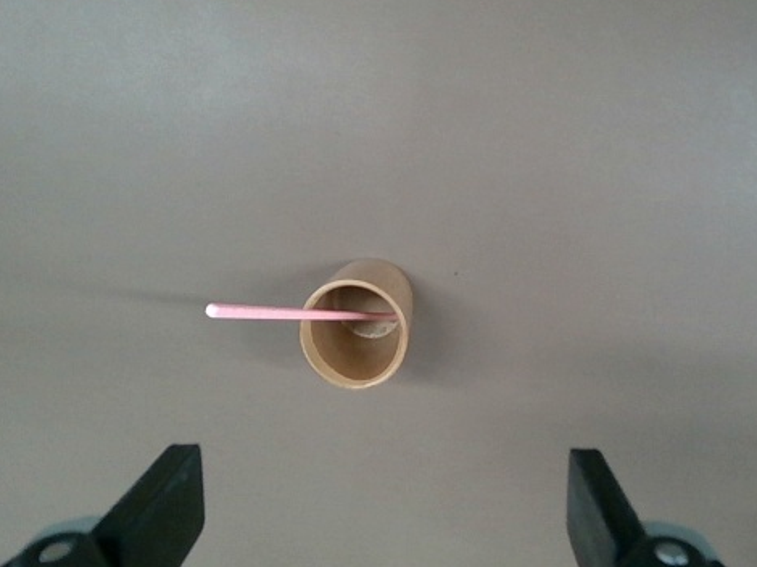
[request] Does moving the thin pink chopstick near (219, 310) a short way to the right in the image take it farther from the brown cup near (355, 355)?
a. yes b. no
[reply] b. no
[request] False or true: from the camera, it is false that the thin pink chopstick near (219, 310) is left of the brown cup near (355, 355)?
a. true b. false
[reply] b. false
